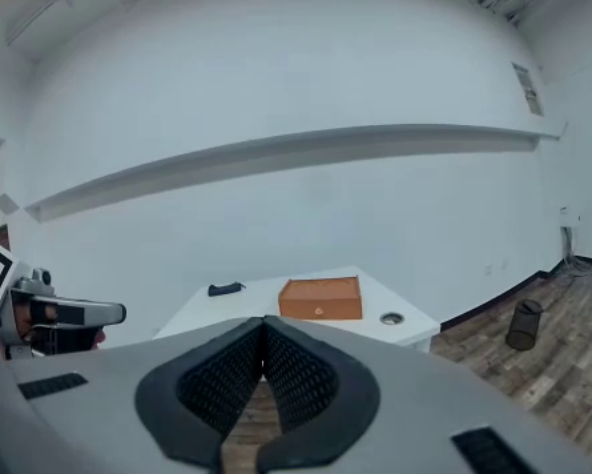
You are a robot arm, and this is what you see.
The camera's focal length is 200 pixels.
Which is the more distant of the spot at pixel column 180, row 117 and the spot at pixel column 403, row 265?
the spot at pixel column 403, row 265

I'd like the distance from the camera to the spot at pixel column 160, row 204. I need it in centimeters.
107 centimetres

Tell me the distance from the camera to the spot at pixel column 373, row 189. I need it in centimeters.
118 centimetres

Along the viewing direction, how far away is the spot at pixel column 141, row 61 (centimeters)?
79 centimetres

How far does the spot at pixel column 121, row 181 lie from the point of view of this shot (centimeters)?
102 centimetres

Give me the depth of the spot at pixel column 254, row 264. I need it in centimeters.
117 centimetres

